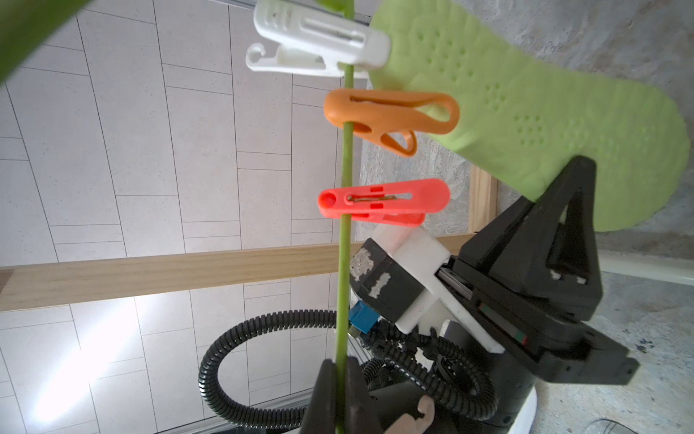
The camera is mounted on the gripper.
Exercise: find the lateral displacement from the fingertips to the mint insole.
10.1cm to the right.

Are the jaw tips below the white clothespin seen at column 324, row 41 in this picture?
Yes.

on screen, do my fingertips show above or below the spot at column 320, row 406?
Above.

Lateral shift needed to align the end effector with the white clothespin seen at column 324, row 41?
0.6cm to the left.

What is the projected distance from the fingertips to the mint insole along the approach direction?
About 7.0cm.

